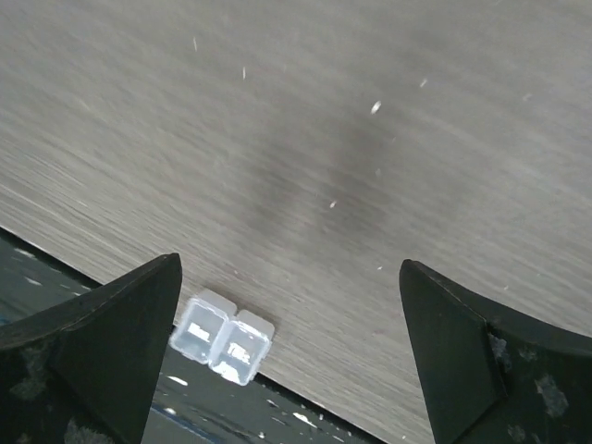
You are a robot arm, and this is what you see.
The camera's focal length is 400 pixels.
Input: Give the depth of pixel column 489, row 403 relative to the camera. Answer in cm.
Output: ~8.1 centimeters
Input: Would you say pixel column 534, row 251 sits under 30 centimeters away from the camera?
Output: yep
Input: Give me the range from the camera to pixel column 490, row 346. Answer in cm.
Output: ~8.1 centimeters
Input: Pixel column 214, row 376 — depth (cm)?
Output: ~28.2 centimeters
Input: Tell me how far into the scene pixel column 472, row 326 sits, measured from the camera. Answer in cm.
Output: ~8.8 centimeters
